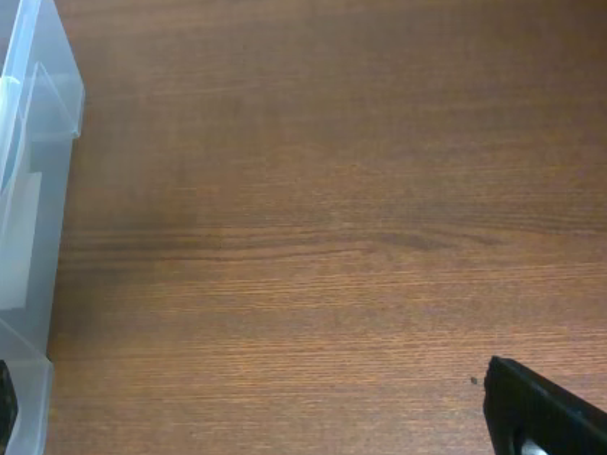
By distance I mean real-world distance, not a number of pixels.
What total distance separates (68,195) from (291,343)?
228 millimetres

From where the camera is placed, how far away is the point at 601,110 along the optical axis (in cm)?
45.0

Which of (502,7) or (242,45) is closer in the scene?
(242,45)

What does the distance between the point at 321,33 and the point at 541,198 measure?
0.259 metres

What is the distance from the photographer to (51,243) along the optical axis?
0.345 metres

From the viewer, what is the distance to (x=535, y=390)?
84mm

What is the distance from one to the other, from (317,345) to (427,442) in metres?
0.090

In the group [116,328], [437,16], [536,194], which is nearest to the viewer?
[116,328]

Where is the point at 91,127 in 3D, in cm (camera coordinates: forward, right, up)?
(41.8, -20.0, 9.4)

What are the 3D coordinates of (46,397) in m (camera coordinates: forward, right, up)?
(0.308, -0.179, -0.120)

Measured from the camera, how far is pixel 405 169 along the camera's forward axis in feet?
1.349

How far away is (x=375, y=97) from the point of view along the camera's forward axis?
1.470 feet

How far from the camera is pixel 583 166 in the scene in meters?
0.421

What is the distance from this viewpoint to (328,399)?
322 mm

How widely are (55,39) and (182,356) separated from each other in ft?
0.891

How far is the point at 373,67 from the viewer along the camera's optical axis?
1.528 ft

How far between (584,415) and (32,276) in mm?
327

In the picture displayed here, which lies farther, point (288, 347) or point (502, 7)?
point (502, 7)

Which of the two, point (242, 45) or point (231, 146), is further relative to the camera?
point (242, 45)

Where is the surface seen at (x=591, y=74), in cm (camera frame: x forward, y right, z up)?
(47.1, 26.6, 14.3)

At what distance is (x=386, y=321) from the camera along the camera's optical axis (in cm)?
35.0

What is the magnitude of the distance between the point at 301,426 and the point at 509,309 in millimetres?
171

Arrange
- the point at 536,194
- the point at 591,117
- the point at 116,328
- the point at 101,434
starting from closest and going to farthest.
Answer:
1. the point at 101,434
2. the point at 116,328
3. the point at 536,194
4. the point at 591,117
